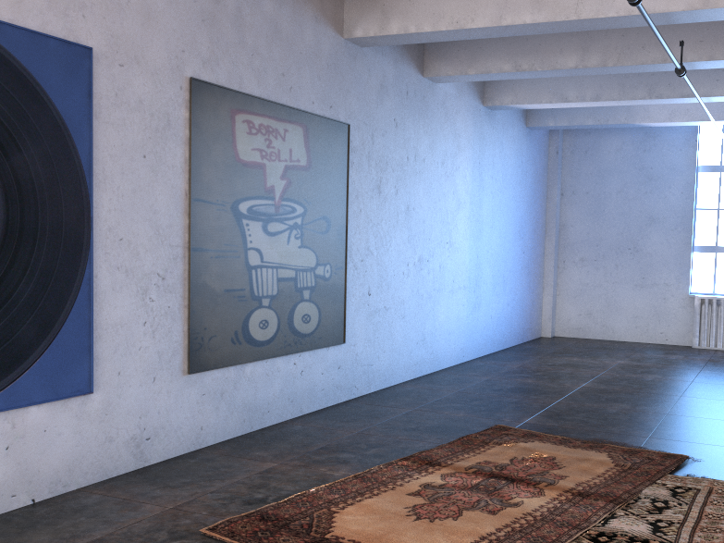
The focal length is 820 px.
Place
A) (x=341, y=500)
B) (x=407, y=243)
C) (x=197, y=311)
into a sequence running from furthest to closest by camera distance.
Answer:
(x=407, y=243) > (x=197, y=311) > (x=341, y=500)

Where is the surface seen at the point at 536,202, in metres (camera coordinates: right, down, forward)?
(2.93, -1.17, 13.58)

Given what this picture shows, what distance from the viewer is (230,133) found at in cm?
638

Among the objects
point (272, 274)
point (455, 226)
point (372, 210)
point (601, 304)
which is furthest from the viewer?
point (601, 304)

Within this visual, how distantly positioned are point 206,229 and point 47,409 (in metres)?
1.78

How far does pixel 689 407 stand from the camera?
314 inches

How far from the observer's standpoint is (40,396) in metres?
4.92

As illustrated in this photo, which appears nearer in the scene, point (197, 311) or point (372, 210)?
point (197, 311)

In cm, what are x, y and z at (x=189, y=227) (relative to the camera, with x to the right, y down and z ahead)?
(-123, -31, 602)

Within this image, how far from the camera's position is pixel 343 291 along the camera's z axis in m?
7.97

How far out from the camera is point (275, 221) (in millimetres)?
6928

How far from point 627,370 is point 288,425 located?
5.31 m

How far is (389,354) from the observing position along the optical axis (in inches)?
352

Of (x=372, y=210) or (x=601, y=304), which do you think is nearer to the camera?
(x=372, y=210)

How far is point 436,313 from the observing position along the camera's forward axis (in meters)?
10.0

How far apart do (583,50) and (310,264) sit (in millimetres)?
3755

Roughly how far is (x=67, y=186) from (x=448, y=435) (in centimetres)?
349

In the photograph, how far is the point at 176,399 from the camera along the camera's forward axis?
5956mm

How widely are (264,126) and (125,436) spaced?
268 cm

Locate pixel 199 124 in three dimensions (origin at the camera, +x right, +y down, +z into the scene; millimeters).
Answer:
(-1160, -1051, 6063)

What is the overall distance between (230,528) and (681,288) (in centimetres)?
1079

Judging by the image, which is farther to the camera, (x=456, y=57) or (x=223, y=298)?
(x=456, y=57)

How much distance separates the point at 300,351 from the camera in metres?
7.34
